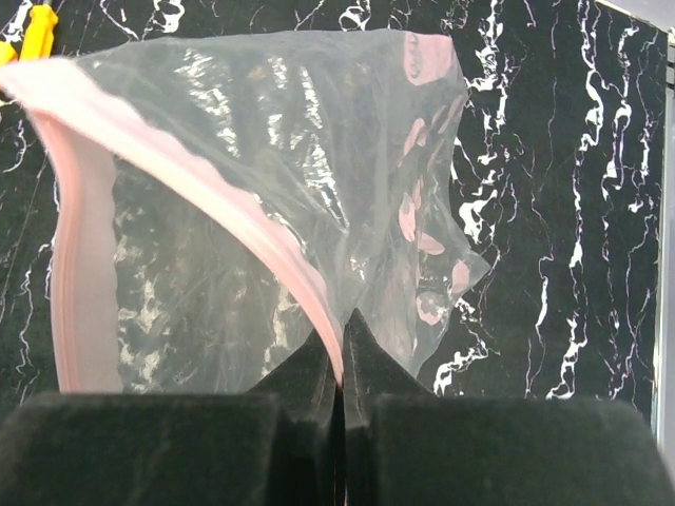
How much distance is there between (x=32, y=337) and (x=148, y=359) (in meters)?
0.141

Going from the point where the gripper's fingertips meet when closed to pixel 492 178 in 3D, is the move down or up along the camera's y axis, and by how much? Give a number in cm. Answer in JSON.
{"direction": "up", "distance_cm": 9.3}

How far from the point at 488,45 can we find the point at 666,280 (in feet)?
1.045

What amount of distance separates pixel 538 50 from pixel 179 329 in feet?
1.504

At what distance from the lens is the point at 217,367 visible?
244 millimetres

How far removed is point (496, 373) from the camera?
416 millimetres

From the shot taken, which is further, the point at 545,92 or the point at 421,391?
the point at 545,92

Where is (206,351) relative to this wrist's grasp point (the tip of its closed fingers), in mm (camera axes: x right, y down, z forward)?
(-70, 32, 93)

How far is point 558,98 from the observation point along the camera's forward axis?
47.9 cm

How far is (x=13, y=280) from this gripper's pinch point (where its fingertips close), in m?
0.283

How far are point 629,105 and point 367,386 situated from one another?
56.6 cm

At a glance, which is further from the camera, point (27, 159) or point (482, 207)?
point (482, 207)

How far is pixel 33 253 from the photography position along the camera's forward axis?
32.5cm

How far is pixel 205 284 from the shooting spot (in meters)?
0.245

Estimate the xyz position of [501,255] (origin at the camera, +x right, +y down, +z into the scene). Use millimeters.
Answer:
(157, 3, 433)

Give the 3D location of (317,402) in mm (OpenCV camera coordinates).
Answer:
(-3, 25, 75)

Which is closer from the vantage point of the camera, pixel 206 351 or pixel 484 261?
pixel 206 351

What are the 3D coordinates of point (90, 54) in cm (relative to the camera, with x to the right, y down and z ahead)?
(-19.0, -15.3, 35.3)

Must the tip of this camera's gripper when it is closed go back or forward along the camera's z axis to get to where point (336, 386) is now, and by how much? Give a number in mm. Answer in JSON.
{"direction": "back", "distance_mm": 62}

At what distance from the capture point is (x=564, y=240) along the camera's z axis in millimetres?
457

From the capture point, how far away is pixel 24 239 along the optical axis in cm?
32.4

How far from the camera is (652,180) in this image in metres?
0.503

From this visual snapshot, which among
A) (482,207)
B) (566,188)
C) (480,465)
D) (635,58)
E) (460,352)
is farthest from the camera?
(635,58)

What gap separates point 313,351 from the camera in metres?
0.103

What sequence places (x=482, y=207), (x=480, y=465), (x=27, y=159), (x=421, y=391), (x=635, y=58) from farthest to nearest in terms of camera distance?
(x=635, y=58), (x=482, y=207), (x=27, y=159), (x=421, y=391), (x=480, y=465)

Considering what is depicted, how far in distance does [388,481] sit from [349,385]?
55 millimetres

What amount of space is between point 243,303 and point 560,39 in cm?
46.0
